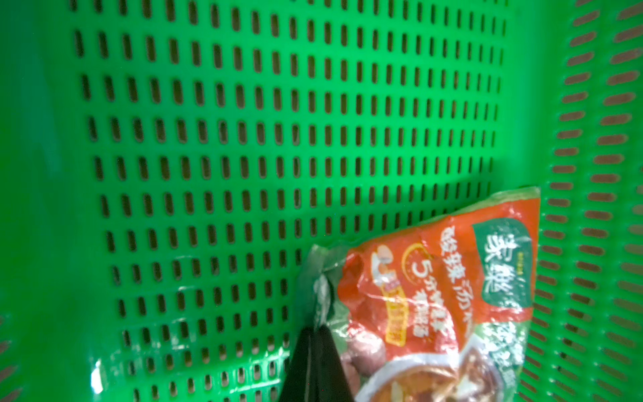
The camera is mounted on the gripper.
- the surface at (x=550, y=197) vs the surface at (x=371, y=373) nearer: The surface at (x=371, y=373).
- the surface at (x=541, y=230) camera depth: 14.0 cm.
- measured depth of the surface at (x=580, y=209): 12.3 cm.
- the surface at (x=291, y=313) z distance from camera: 10.8 cm.
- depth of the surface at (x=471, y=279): 10.7 cm.
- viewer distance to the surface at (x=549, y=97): 12.6 cm.
